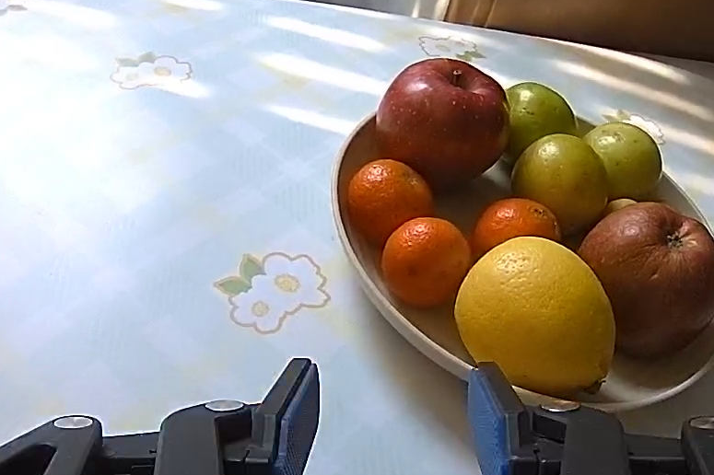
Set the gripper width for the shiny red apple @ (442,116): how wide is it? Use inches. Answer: 2.3 inches
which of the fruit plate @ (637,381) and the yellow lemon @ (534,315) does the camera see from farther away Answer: the fruit plate
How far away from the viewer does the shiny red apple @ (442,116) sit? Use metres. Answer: 0.295 metres
